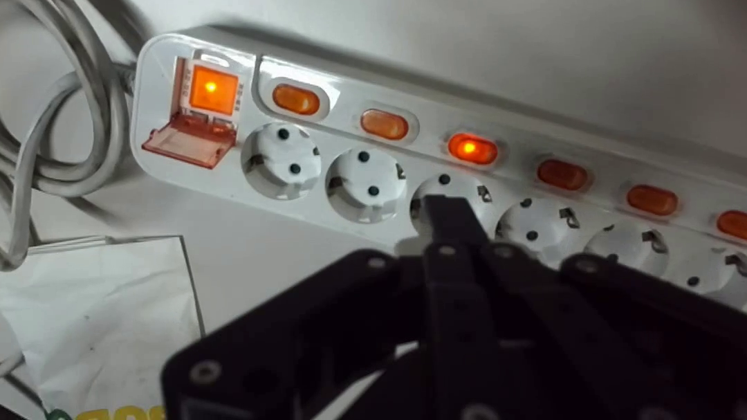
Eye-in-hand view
Input: How far should the jaws open to grab the square end switch? No need to be exact.
Output: Roughly 22 millimeters
